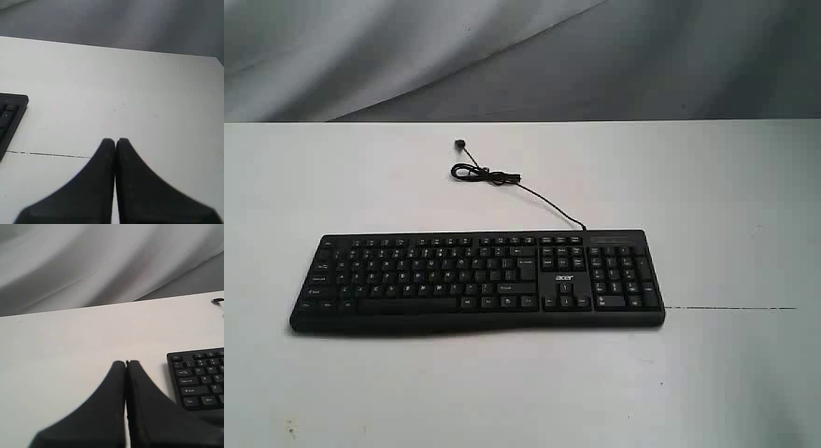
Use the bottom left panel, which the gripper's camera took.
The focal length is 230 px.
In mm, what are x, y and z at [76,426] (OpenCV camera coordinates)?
(-10, 24, 64)

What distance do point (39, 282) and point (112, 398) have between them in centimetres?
86.8

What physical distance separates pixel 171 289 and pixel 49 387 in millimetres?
700

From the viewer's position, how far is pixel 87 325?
598mm

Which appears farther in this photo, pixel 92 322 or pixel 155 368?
pixel 92 322

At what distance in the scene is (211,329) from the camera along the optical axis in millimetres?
486

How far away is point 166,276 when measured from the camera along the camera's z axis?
91.0cm

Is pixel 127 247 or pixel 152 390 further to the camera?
pixel 127 247

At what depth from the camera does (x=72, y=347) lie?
1.703ft

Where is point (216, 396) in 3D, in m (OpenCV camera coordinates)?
(0.139, 0.080, 0.305)

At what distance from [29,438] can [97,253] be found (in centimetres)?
68.0

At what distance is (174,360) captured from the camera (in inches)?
14.71

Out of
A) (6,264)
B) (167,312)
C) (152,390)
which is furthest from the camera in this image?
(6,264)

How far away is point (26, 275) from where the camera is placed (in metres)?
0.85

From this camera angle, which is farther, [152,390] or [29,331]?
[29,331]

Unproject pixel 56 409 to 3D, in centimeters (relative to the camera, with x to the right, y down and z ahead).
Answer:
(-8.7, 11.5, 37.5)

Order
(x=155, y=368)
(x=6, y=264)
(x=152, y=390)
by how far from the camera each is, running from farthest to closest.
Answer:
(x=6, y=264) > (x=155, y=368) > (x=152, y=390)

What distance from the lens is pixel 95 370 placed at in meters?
0.44

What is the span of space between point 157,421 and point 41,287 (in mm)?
897

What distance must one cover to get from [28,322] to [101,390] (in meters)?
0.62

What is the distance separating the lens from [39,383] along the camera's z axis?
1.431ft

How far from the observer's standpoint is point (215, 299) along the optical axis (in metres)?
0.58

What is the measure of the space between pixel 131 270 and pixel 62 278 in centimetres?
26.8
